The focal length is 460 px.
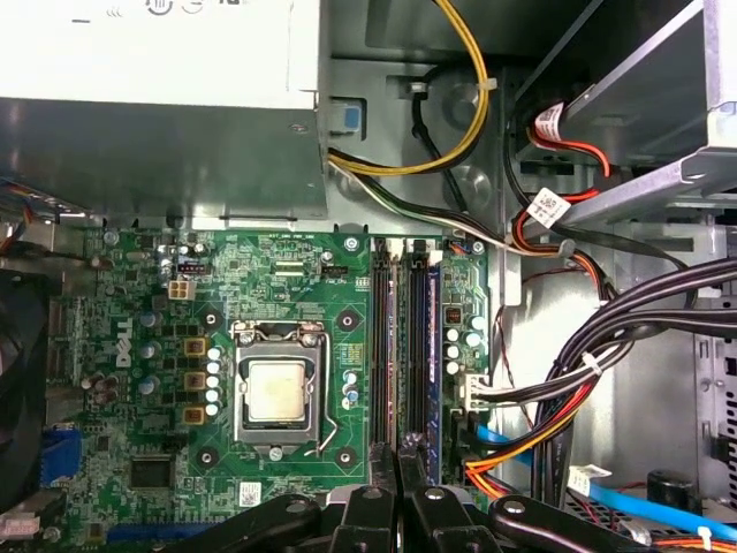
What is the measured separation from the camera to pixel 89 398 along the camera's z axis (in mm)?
244

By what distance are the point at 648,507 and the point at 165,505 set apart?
0.247 meters

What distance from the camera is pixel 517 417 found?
27.0cm

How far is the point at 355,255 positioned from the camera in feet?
0.848

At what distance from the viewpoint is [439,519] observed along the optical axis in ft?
0.293

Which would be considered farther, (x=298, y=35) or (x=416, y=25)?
(x=416, y=25)

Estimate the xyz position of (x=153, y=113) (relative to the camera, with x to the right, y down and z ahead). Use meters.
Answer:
(-0.057, -0.045, 0.122)

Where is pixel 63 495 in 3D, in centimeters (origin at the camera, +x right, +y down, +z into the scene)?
(-16.0, 11.3, 23.8)

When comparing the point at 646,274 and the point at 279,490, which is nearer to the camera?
the point at 646,274

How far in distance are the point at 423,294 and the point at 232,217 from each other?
11.7cm

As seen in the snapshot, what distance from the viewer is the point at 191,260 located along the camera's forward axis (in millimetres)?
252

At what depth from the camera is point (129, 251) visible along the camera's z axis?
0.823 ft

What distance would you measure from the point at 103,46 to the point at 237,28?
34 mm

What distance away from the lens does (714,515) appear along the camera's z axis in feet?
0.886

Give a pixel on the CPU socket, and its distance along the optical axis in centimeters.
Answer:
(278, 393), 24.5 centimeters

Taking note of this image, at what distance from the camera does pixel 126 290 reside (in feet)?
0.817

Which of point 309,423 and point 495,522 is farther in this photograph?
point 309,423

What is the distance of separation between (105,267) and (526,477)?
26.2cm
